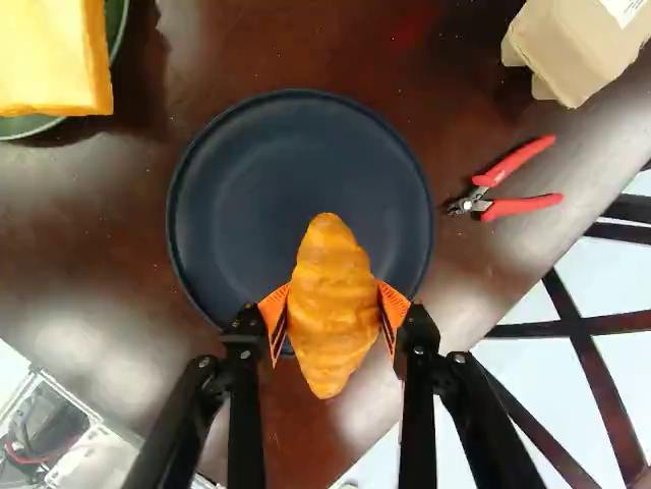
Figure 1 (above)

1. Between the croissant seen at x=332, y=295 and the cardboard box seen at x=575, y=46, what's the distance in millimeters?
267 mm
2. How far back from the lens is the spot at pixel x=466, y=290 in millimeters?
274 mm
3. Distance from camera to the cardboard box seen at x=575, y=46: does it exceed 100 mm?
Yes
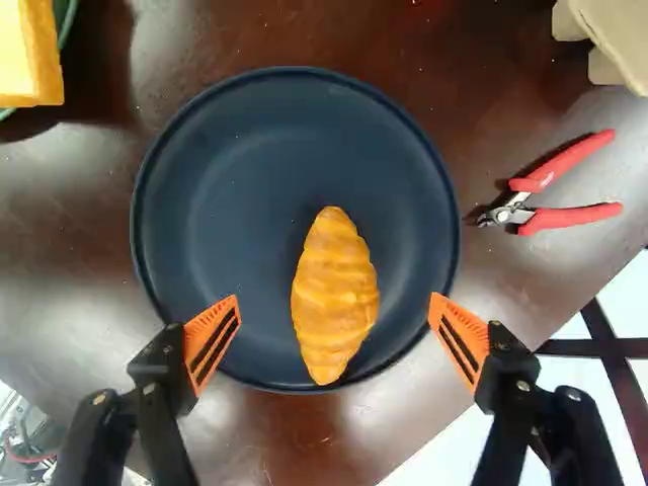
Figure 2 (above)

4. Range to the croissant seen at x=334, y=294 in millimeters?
166 mm
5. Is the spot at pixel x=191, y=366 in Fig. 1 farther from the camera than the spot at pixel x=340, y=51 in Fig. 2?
No
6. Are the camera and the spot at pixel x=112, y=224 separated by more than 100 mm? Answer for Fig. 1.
Yes
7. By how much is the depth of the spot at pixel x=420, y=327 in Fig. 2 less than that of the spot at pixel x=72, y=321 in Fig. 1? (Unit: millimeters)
50 mm
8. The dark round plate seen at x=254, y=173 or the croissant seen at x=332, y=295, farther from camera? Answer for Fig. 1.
The dark round plate
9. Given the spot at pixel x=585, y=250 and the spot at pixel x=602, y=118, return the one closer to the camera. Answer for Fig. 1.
The spot at pixel x=602, y=118
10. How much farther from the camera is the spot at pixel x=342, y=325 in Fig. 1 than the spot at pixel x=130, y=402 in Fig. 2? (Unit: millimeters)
50 mm
